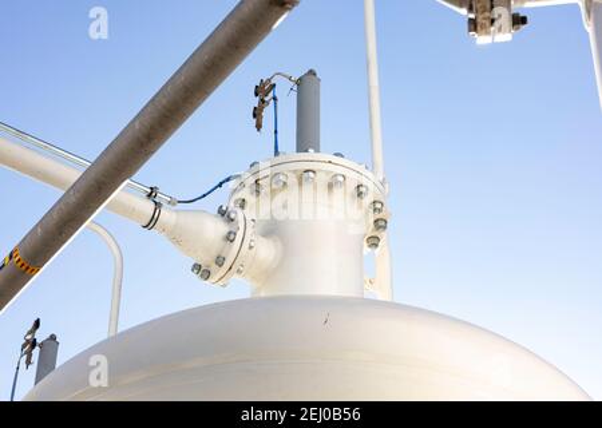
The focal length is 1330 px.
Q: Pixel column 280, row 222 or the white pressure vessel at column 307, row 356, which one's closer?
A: The white pressure vessel at column 307, row 356
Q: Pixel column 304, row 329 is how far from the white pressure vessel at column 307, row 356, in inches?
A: Approx. 3.9 in
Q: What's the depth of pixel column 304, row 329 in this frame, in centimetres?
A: Approx. 411.9 cm
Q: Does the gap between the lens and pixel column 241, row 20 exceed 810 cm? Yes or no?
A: No
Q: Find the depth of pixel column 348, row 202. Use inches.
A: Approx. 209.3 in
